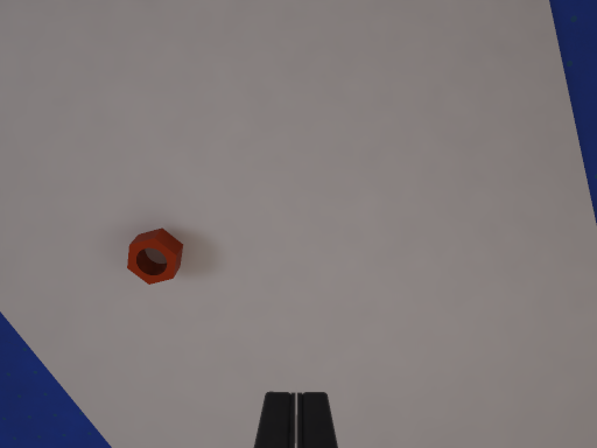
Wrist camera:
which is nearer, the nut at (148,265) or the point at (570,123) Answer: Closer: the point at (570,123)
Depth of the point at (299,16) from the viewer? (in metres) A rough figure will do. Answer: Approximately 0.21 metres.
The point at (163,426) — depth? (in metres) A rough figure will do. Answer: It's about 0.31 metres away.
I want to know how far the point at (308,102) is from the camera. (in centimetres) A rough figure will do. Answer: Depth: 22 centimetres.
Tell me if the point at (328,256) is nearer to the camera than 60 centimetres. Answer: yes
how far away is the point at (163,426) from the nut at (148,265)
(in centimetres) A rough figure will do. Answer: The distance is about 13 centimetres.
